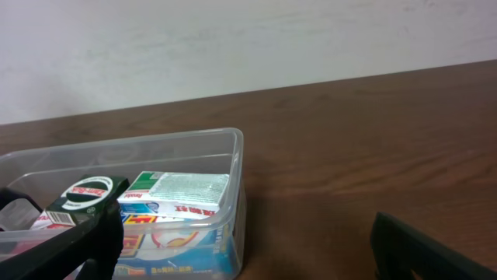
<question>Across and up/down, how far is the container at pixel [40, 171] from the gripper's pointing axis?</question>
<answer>The in-plane displacement from the gripper axis to the container at pixel [40, 171] amounts to 10.8 inches to the left and 4.1 inches down.</answer>
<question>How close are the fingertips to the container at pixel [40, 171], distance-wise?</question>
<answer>Estimated at 14.2 inches.</answer>
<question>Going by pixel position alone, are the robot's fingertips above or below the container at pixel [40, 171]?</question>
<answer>The robot's fingertips appear below the container at pixel [40, 171] in the picture.</answer>
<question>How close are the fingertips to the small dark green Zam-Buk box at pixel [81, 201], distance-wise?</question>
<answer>Estimated at 10.4 inches.</answer>
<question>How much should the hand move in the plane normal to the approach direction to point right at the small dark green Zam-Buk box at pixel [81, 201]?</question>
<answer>Shift 7.3 inches to the left and 4.3 inches down.</answer>
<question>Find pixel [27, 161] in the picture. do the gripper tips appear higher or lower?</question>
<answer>In the picture, the gripper tips appear lower than pixel [27, 161].</answer>
